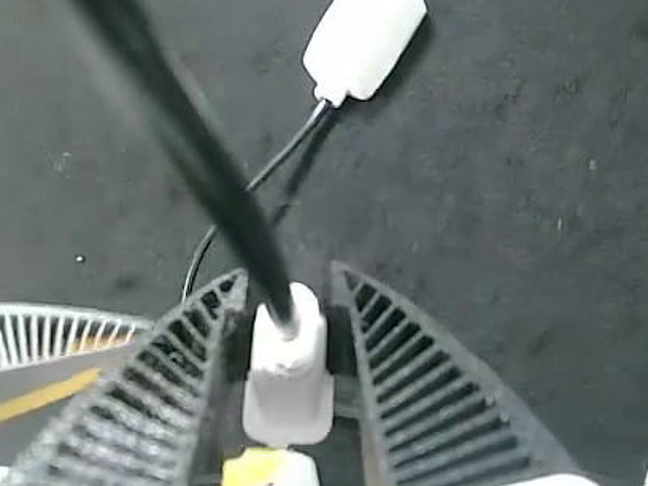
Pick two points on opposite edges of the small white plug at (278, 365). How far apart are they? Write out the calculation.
Physical size ≈ 1.3 cm
Edge pixels: (250, 365), (326, 365)
Size in the image = 326 − 250 = 76 px
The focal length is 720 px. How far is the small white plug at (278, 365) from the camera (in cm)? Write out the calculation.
Distance = focal length × physical size ÷ size in the image = 720 × 1.3 ÷ 76 = 12.3 cm
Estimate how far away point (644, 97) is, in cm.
23.9
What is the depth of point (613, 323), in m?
0.209
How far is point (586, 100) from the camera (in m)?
0.247
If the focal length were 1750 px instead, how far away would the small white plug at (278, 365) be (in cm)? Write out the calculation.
Distance = focal length × physical size ÷ size in the image = 1750 × 1.3 ÷ 76 = 29.9 cm
